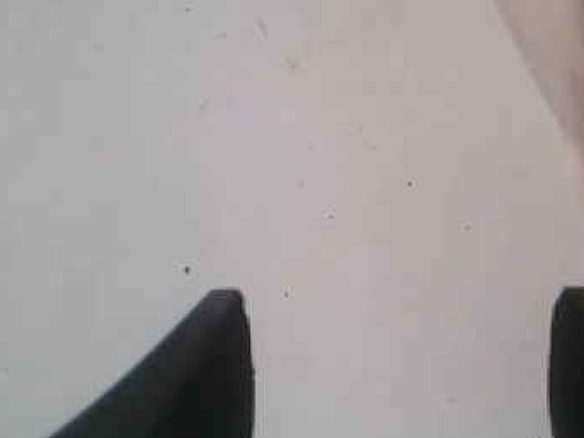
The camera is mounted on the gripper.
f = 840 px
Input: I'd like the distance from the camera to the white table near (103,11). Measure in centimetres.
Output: approximately 31.2 centimetres
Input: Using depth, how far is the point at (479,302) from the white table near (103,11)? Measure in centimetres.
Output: approximately 17.1 centimetres
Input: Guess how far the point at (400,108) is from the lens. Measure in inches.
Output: approximately 11.0 inches
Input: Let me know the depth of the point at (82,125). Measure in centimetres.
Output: approximately 31.7 centimetres
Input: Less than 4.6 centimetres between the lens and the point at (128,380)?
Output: no
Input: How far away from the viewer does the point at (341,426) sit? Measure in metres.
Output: approximately 0.292 metres
